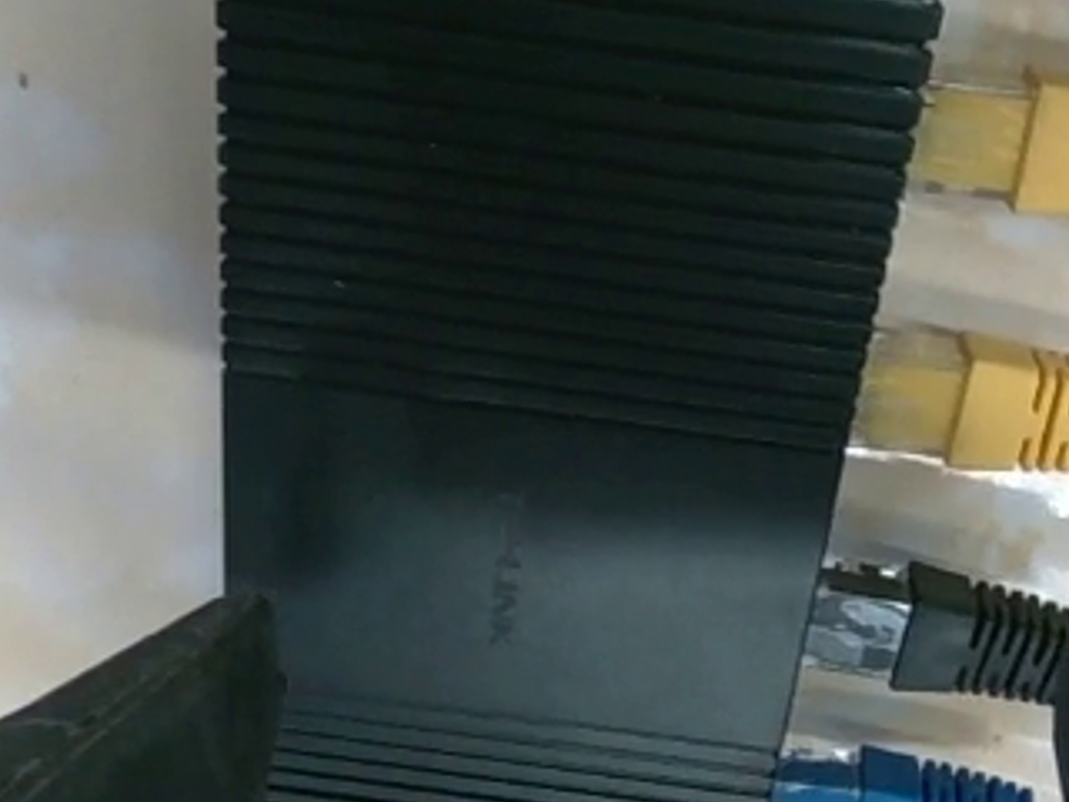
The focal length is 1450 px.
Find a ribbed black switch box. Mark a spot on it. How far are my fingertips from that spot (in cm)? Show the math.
Where the fingertips would meet: at (651, 649), depth: about 14.9 cm
Ribbed black switch box: at (572, 85), depth: about 13.2 cm
Ahead = object depth - fingertip depth = 13.2 - 14.9 = -1.7 cm
Right of the fingertips: about -0.7 cm
Down from the fingertips: about -5.4 cm
Straight-line distance = sqrt(ahead^2 + right^2 + down^2) = sqrt((-1.7)^2 + (-0.7)^2 + (-5.4)^2) = 5.7 cm
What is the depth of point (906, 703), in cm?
19.3
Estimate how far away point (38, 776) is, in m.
0.097
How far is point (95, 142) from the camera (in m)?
0.164
